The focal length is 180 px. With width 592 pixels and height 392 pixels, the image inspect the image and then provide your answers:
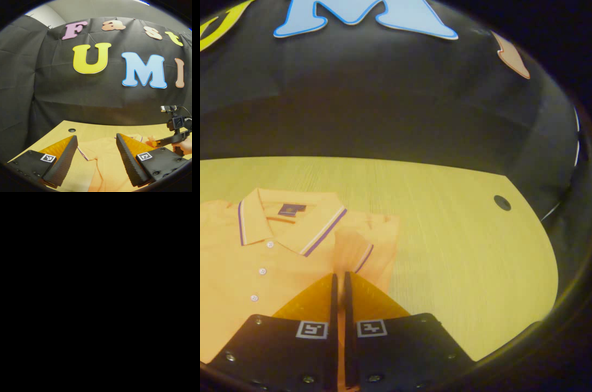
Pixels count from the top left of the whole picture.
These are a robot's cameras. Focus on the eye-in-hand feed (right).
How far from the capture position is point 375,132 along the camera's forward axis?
345 millimetres

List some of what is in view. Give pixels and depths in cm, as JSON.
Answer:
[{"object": "small dark label", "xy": [292, 209], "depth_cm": 22.5}, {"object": "table", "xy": [454, 228], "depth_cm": 27.4}]

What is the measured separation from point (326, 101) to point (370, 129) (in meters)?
0.11

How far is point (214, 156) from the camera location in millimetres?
265

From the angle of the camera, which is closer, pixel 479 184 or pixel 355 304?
pixel 355 304

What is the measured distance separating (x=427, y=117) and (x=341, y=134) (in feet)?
0.62

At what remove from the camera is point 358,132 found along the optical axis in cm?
33.8

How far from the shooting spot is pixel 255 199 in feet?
0.69

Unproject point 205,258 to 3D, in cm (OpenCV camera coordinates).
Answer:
(-23.4, 9.6, 10.7)

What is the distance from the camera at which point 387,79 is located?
10.13 inches

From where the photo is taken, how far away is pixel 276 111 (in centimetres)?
25.2

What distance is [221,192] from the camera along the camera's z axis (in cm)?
20.7

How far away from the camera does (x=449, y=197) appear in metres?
0.34

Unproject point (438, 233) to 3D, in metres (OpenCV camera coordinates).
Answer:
(0.068, 0.063, 0.258)

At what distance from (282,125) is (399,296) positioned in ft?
1.31

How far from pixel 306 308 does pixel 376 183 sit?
0.28 meters

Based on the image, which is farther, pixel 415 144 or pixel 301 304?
pixel 415 144

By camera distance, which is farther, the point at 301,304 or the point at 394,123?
the point at 394,123
